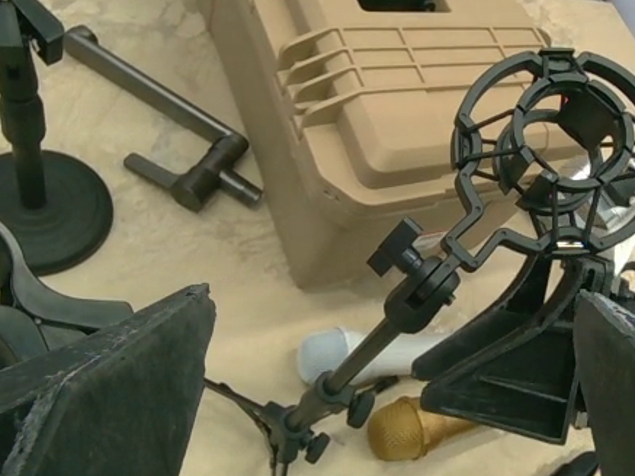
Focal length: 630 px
Q: Estimate how far from the lens the point at x=233, y=418 is.
A) 499 millimeters
B) 249 millimeters
C) 1002 millimeters
D) 124 millimeters
A: A
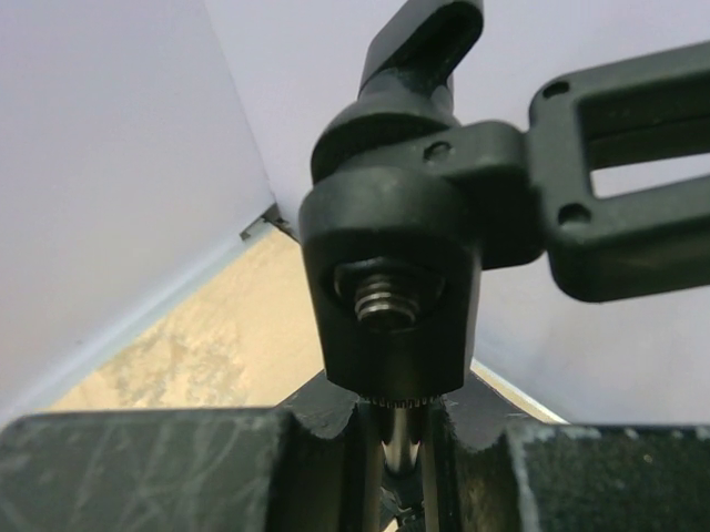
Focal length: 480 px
Q: Estimate how far from the lens the point at x=634, y=307 is.
A) 172 millimeters
B) 298 millimeters
A: B
